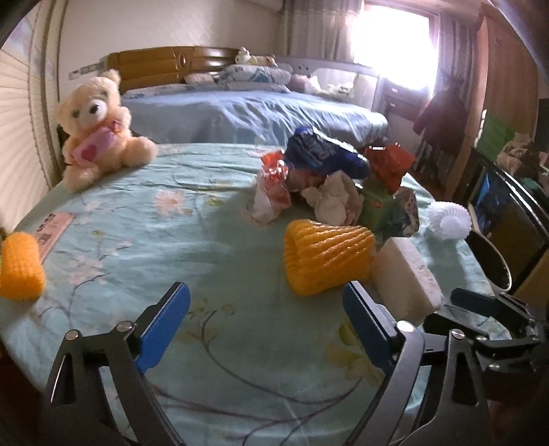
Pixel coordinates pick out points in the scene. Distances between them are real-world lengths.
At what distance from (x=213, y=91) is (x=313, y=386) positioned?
1.94m

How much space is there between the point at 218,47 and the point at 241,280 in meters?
3.00

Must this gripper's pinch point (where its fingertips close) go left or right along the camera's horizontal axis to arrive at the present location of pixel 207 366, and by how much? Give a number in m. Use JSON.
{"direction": "left", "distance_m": 0.039}

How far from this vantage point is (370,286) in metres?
0.18

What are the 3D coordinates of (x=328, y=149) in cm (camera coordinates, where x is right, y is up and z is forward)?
(7.2, 8.5, 21.9)

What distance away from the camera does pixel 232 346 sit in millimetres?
134

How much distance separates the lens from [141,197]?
267 mm

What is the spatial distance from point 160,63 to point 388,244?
258.9 centimetres

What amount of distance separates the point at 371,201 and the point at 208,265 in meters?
0.20

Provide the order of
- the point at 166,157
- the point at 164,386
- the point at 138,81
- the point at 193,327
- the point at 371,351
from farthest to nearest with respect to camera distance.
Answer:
1. the point at 138,81
2. the point at 166,157
3. the point at 193,327
4. the point at 164,386
5. the point at 371,351

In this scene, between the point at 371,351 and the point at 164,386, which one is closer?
the point at 371,351

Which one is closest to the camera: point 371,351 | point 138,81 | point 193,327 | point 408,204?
point 371,351

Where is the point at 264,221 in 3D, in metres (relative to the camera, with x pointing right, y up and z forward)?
(0.000, 0.005, 0.244)

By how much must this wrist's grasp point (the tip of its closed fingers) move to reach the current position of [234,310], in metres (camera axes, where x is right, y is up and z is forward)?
(-0.023, -0.032, 0.027)

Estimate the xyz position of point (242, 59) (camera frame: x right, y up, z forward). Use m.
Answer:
(-0.197, 1.482, 1.451)

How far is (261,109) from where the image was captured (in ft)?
1.88

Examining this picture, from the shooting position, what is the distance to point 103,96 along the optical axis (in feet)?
0.75

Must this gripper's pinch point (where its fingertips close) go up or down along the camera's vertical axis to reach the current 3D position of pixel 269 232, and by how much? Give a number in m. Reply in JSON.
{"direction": "up", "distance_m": 0.028}

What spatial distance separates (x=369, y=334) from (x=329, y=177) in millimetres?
189

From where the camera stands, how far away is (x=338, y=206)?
226 millimetres

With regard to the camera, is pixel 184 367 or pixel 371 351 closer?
pixel 371 351

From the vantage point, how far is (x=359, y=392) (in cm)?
10.6

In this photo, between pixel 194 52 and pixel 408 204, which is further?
pixel 194 52

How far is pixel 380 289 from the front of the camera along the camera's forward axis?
17.1 cm

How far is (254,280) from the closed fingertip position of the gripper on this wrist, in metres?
0.05

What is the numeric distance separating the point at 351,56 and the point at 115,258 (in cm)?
307.0

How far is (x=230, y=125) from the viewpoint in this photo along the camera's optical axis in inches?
19.44
